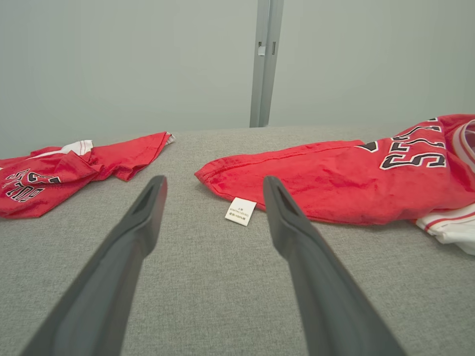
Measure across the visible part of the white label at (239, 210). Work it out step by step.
Actual span ≈ 2.8 cm
Edges: (235, 222), (244, 200)
Apparent span = √((244 - 235)² + (222 - 200)²) = 24 px
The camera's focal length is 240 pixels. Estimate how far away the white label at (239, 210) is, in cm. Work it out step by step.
Distance from the camera = focal length × actual span / apparent span = 240 × 2.8 / 24 = 28.0 cm
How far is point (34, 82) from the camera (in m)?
0.695
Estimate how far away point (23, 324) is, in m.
0.183
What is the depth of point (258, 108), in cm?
79.1
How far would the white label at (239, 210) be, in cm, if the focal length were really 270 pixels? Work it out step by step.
Distance from the camera = focal length × actual span / apparent span = 270 × 2.8 / 24 = 31.5 cm
